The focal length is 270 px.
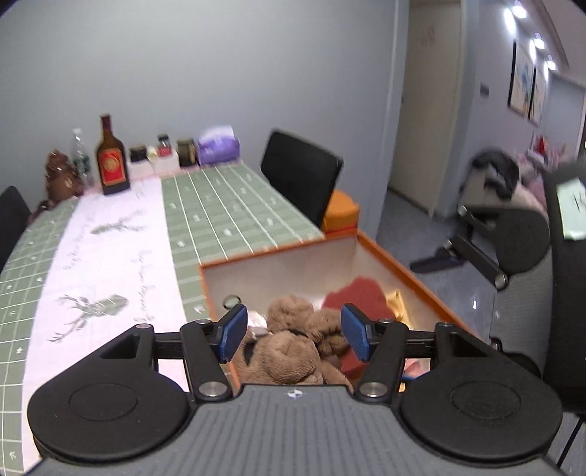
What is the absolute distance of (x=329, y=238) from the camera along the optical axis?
34.5 cm

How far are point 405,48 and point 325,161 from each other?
1.06m

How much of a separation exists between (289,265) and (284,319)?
0.332ft

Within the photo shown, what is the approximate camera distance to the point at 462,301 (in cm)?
143.3

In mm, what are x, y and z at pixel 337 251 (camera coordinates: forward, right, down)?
(362, 58, 9)

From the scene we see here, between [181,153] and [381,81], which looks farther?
[381,81]

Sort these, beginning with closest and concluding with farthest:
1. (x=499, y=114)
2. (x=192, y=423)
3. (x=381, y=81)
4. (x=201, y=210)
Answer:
1. (x=192, y=423)
2. (x=201, y=210)
3. (x=381, y=81)
4. (x=499, y=114)

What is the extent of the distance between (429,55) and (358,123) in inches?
59.98

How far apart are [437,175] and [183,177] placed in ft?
7.08

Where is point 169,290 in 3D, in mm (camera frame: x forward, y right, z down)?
(402, -199, 73)

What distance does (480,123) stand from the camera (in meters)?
1.77

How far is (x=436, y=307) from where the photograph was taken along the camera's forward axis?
256 millimetres

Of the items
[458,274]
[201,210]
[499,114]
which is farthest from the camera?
[499,114]

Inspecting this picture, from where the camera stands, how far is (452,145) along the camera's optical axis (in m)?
1.90

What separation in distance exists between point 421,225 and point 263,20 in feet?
6.47

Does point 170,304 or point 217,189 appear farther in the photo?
point 217,189

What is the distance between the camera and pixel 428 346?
90 millimetres

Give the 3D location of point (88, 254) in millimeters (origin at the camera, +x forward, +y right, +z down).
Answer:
(458, -435, 20)

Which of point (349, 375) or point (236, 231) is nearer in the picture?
point (349, 375)

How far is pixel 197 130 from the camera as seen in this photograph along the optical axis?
896 mm

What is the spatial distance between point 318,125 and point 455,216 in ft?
6.06

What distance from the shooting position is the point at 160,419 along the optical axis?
0.148ft

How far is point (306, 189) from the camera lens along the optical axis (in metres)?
0.69
